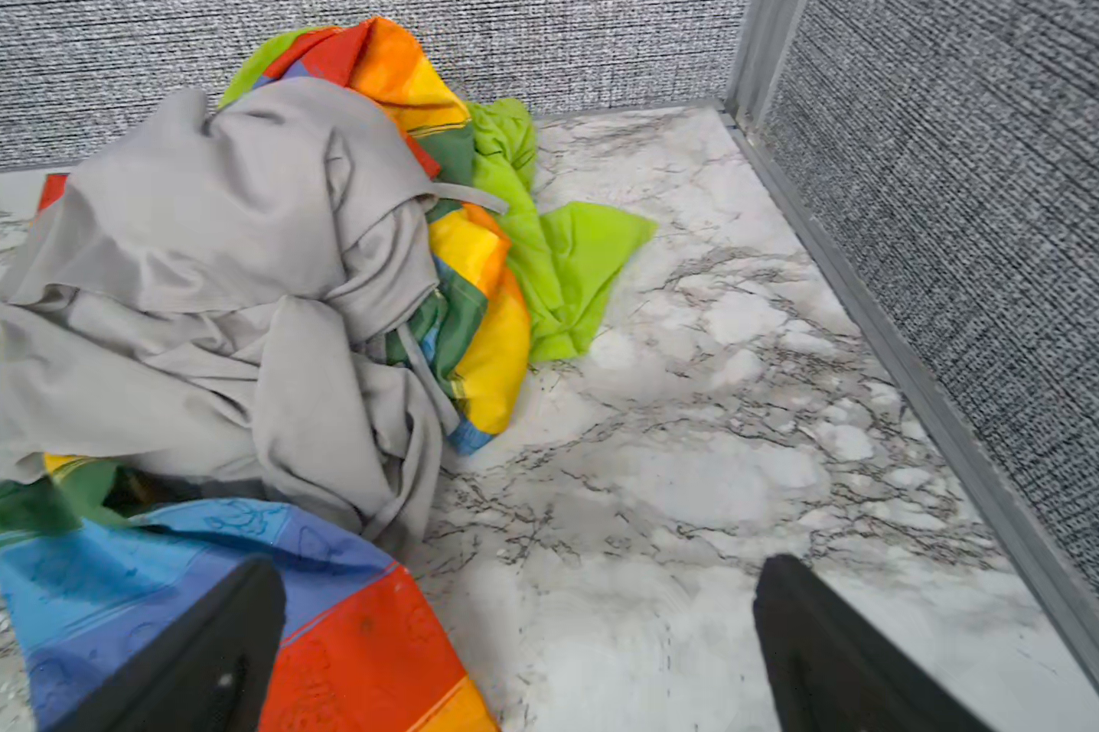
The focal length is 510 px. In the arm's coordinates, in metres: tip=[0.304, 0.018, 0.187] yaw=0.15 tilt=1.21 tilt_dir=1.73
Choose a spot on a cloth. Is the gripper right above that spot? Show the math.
Cloth: at (229, 250)
Spot straight below the gripper: (527, 709)
Error right in the picture ~ -0.140 m
Error up in the picture ~ 0.158 m
Picture right, in the arm's axes = (cos(yaw), sin(yaw)) = (cos(0.15), sin(0.15)) = (0.989, 0.149)
Picture up, in the arm's axes = (-sin(yaw), cos(yaw)) = (-0.149, 0.989)
Move = error right * picture right + error up * picture up = -0.140 * (0.989, 0.149) + 0.158 * (-0.149, 0.989) = (-0.162, 0.135) m
Target = tip + move = (0.304, 0.018) + (-0.162, 0.135) = (0.142, 0.153) m
Distance to move = sqrt((-0.162)**2 + 0.135**2) = 0.211 m
Lined up (within 0.02 m)? 0.211 >= 0.02, so no
